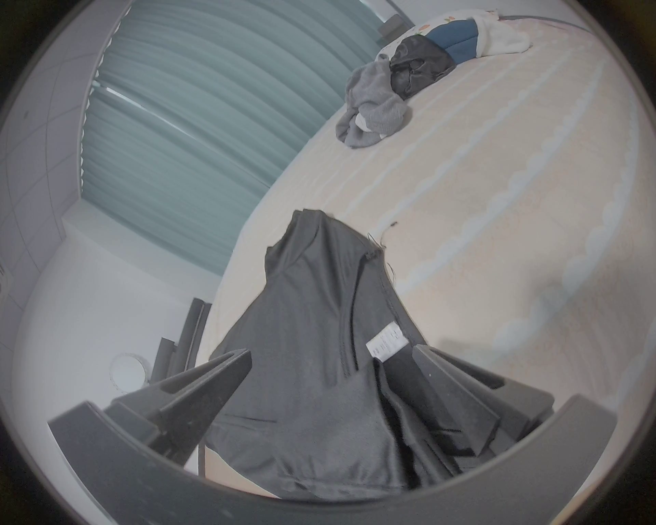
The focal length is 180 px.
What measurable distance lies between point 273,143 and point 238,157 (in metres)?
0.337

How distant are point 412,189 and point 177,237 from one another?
2.606 m

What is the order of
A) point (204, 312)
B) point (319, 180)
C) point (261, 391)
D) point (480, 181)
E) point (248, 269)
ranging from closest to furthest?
1. point (480, 181)
2. point (261, 391)
3. point (319, 180)
4. point (248, 269)
5. point (204, 312)

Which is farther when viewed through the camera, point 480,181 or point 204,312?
point 204,312

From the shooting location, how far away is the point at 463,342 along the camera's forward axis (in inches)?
3.53

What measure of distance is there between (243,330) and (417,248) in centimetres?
38.5

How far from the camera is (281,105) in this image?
1036 millimetres

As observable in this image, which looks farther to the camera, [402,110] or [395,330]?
[402,110]

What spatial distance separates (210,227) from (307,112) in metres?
1.584

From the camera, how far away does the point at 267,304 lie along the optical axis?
323 mm

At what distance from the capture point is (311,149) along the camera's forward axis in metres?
0.805

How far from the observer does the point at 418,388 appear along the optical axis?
0.092m

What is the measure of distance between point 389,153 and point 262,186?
1558 mm

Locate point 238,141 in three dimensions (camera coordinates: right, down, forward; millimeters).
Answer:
(-736, -1015, 1195)

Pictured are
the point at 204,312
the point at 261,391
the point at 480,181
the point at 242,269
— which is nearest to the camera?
the point at 480,181

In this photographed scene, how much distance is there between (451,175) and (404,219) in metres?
0.068

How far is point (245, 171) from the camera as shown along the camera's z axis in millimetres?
1395

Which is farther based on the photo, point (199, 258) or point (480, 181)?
point (199, 258)

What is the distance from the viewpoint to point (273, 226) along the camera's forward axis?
57.5 centimetres

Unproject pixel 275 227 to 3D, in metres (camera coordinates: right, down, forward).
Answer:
(-0.161, -0.112, 0.536)

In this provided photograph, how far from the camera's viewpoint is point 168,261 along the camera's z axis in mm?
1922

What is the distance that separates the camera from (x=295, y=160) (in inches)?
40.43

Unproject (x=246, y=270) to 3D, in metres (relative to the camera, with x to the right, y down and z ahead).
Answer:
(-0.289, 0.026, 0.598)
